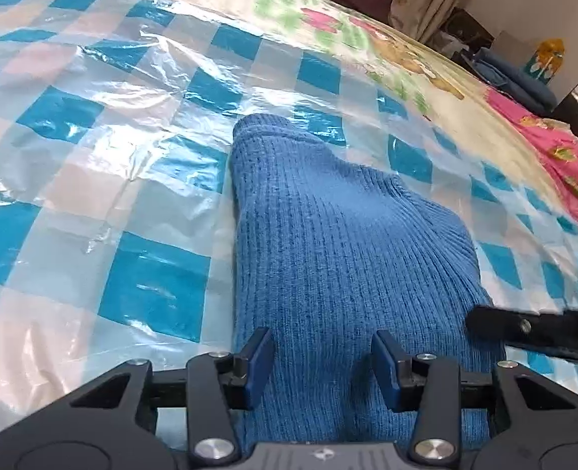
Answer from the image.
Q1. For the log: distance between point 35,105 and point 562,251? Use inches. No need to be exact.
A1. around 26 inches

Q2. For the log: distance between point 297,166 and point 453,18? Use inches. No need to be exact.
A2. around 82 inches

Q3. For the log: distance between point 203,251 and point 130,407? Use inches. No need to be exact.
A3. around 6 inches

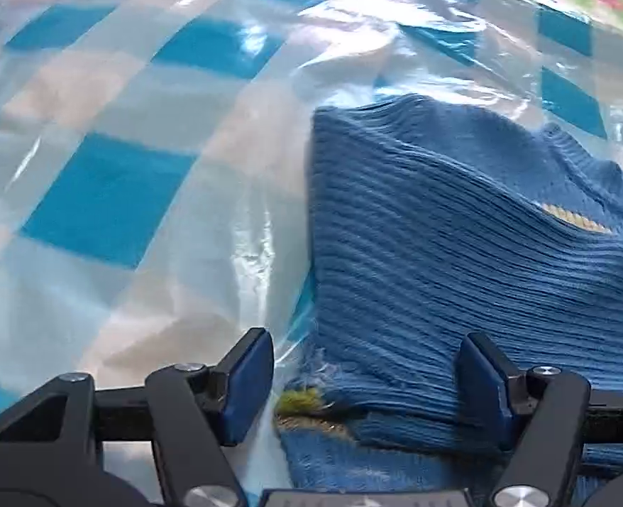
Q4. For the log: distance between point 97,111 and point 260,180? Use inches. No need to be exact.
A4. around 3 inches

Q5. For the log: distance between point 69,387 and point 433,63? Use inches. No need to be exact.
A5. around 11 inches

Q6. For the log: distance between point 225,246 and point 237,192? Use inches. No need to be exact.
A6. around 1 inch

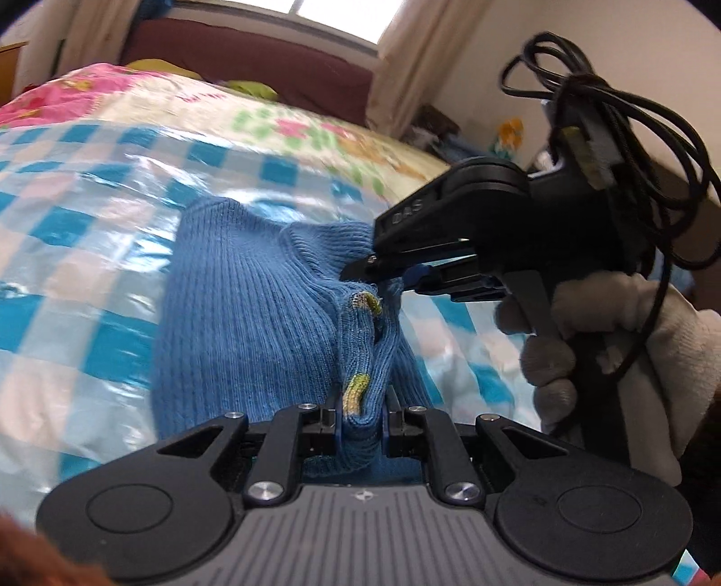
Q7. For the log: distance between point 444,320 and point 616,177? Use inches. No need to be exact.
A7. around 12 inches

Q8. For the log: distance between point 577,225 and point 618,186? Use inches. No need to be exact.
A8. around 1 inch

Q9. For the log: distance between point 457,338 and point 582,313? Use inches. No need to be exact.
A9. around 10 inches

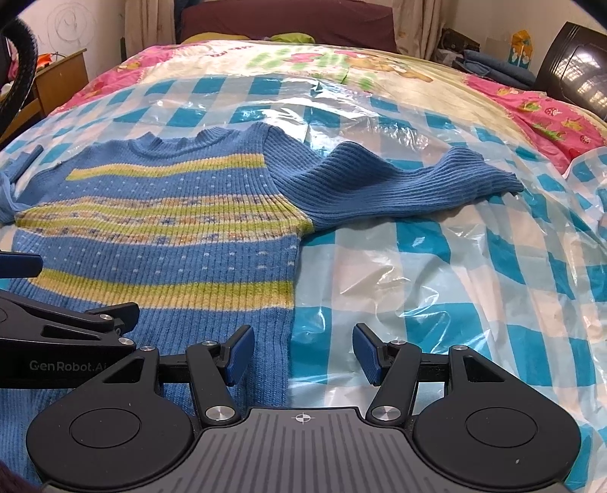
Q10. For the log: distance between point 519,180 and point 415,474? Use inches. No need to be exact.
A10. around 17 inches

Q11. For the log: distance between point 282,144 and point 346,126? Use inches. No need to be exact.
A11. around 5 inches

Q12. For the log: distance between point 385,329 and point 341,73? Use inches. No need to be exact.
A12. around 21 inches

